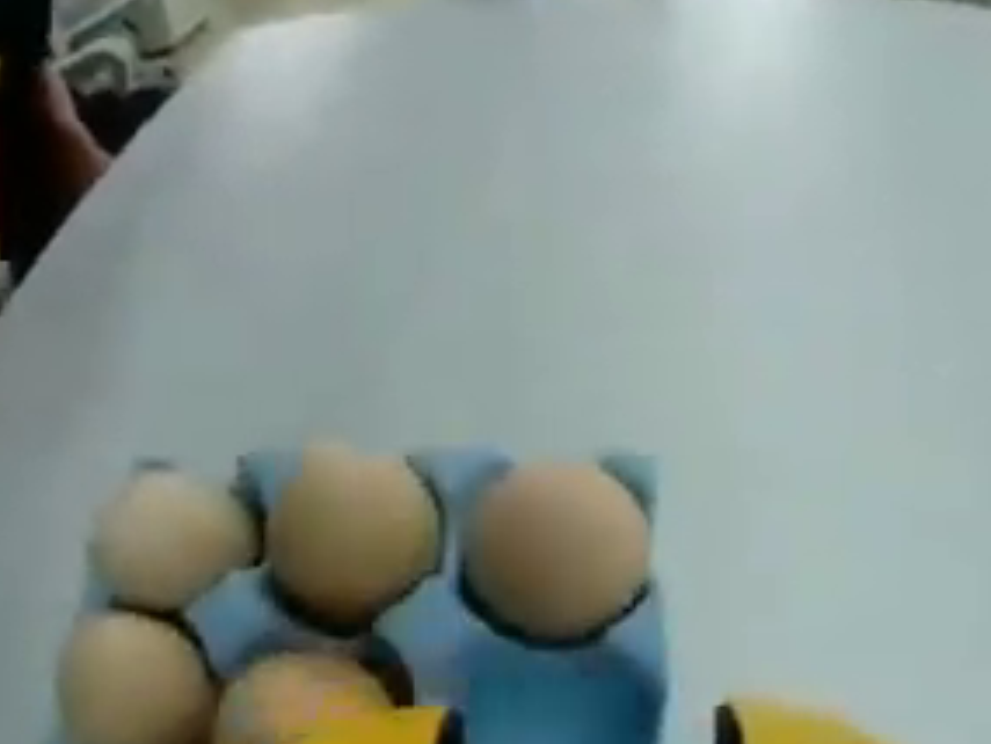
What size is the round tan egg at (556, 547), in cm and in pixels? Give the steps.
True size ≈ 3.7 cm
Endpoints: (556, 464), (556, 641)
Size in the image = 641 − 464 = 177 px
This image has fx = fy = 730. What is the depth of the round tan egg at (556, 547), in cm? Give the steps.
Distance from the camera = focal length × true size / size in the image = 730 × 3.7 / 177 = 15.3 cm
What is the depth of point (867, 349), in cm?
22.8
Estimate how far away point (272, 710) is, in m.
0.111
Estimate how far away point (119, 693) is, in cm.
11.1
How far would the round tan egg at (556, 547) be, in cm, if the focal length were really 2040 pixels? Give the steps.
Distance from the camera = focal length × true size / size in the image = 2040 × 3.7 / 177 = 42.6 cm
